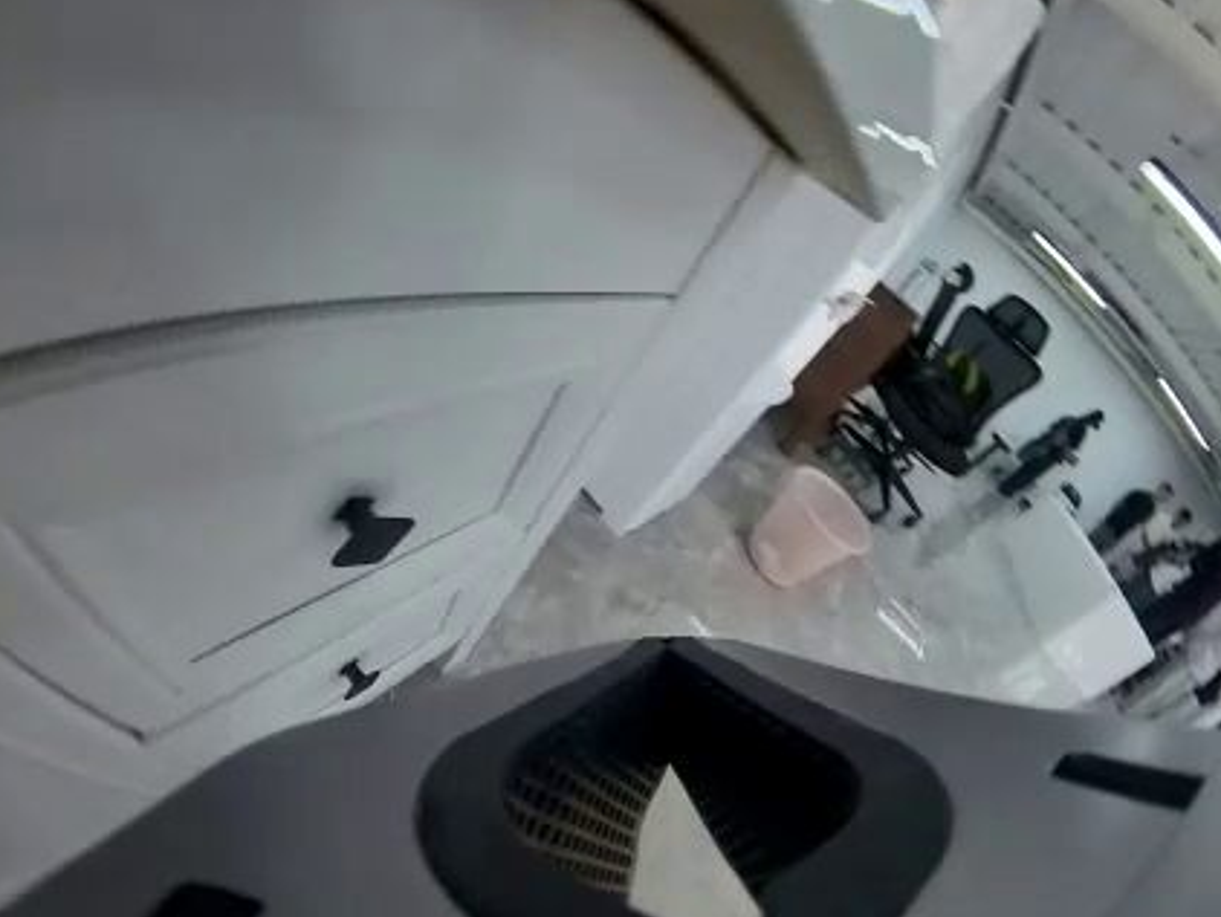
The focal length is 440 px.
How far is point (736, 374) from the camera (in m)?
0.74
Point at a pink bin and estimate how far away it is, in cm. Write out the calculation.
Location: (811, 525)
Edges: (770, 509), (842, 558)
Size in pixels = sqrt((842 - 770)^2 + (558 - 509)^2) = 87 px
Actual size: about 22.2 cm
Distance from the camera = focal length * actual size / size in pixels = 440 * 22.2 / 87 = 112.3 cm
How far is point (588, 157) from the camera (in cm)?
12.0
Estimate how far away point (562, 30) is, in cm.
8.1
